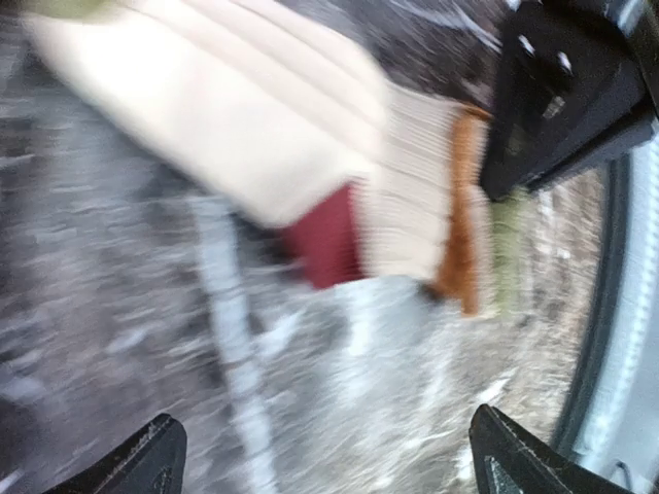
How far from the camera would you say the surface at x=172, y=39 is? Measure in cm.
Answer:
approximately 10.5 centimeters
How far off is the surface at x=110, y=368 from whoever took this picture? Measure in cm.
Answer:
approximately 11.4 centimeters
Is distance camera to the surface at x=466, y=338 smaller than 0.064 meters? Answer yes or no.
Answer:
no
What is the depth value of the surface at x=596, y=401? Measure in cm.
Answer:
approximately 20.3 centimeters
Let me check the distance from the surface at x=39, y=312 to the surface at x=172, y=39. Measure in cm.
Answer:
approximately 11.4 centimeters
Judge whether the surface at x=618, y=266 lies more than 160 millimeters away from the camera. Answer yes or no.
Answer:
yes
